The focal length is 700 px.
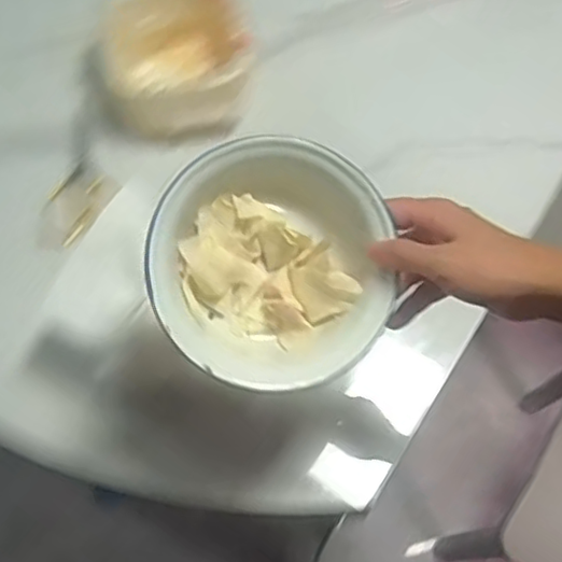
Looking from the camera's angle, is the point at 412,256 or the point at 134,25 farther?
the point at 134,25

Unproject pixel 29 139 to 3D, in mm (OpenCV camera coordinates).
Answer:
(-299, -168, 830)

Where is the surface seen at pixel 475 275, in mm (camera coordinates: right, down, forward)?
(126, -4, 447)

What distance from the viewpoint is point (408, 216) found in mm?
492

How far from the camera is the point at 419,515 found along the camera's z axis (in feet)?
4.527

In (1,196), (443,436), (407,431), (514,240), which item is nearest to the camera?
(514,240)

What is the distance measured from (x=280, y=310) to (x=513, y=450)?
3.509 feet

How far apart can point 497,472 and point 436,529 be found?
6.75 inches

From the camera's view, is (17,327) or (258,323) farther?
(17,327)

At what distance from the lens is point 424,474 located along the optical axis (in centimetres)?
139.2

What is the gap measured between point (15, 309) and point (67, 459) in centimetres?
17.1

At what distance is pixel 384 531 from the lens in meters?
1.362

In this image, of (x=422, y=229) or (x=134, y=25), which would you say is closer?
(x=422, y=229)

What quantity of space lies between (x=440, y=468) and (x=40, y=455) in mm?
931

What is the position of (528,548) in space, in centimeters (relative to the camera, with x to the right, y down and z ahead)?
(35.0, 37.8, 98.7)

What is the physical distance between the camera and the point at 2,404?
0.687 metres

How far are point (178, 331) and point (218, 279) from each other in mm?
57

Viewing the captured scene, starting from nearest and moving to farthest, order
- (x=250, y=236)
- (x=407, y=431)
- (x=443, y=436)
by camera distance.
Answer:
(x=250, y=236)
(x=407, y=431)
(x=443, y=436)

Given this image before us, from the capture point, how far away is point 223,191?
0.533m

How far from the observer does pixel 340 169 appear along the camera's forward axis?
50.0 centimetres

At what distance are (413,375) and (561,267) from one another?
571 millimetres

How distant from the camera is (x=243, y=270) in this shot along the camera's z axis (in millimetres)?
522

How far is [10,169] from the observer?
0.816 metres
